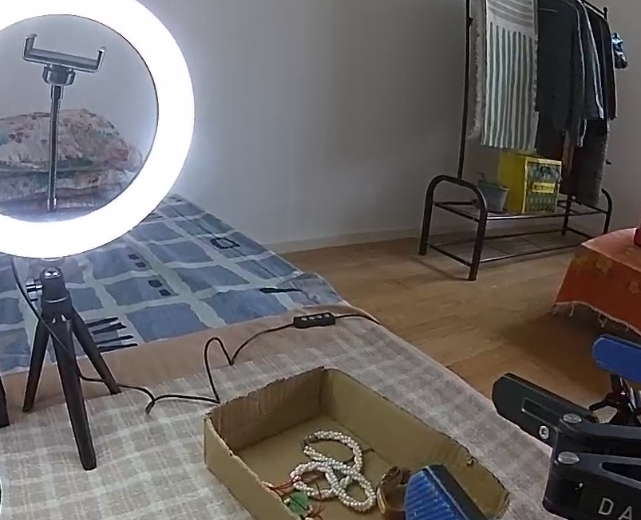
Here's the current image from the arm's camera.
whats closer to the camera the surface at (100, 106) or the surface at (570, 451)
The surface at (570, 451).
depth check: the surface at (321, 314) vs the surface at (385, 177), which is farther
The surface at (385, 177).
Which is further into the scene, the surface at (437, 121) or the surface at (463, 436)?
The surface at (437, 121).
